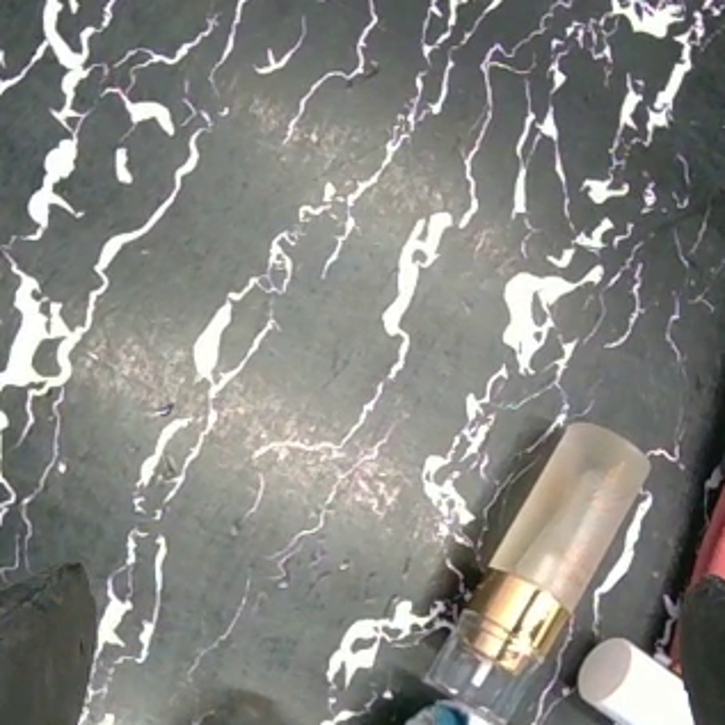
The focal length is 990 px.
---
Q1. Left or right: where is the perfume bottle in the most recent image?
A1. right

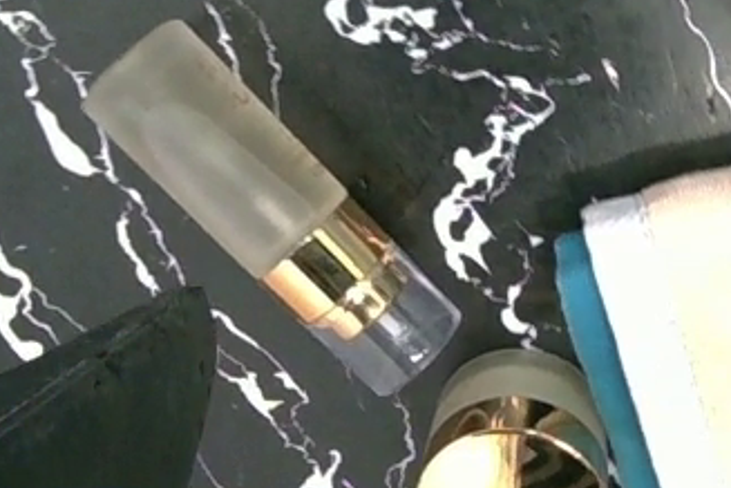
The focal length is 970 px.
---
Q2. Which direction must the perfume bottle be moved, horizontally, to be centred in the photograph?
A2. right

